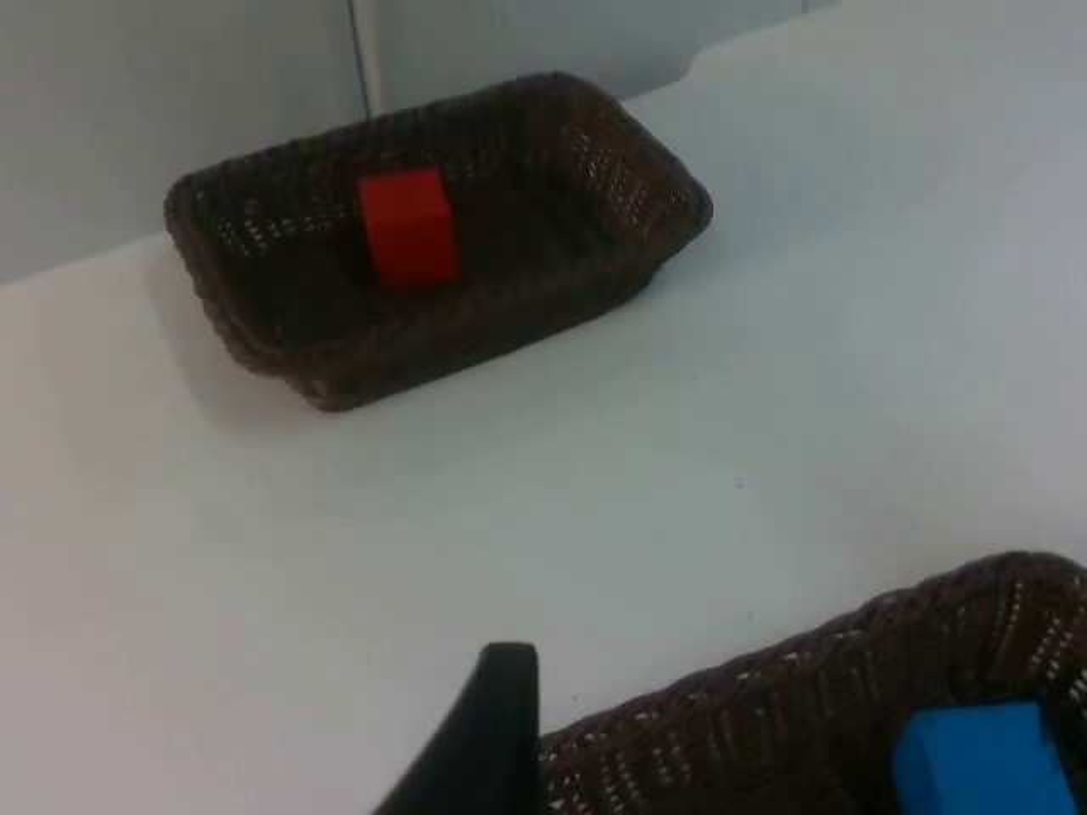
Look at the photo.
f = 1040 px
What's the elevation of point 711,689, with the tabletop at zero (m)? 0.060m.
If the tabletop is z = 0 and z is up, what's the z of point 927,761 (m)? 0.059m.
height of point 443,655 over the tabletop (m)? 0.000m.
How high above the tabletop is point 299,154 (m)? 0.070m.
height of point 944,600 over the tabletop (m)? 0.061m.
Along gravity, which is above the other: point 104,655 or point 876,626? Point 876,626.
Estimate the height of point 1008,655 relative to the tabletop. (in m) 0.026m.
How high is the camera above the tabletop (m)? 0.450m.
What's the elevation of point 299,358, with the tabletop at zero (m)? 0.074m.
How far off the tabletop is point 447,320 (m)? 0.069m.
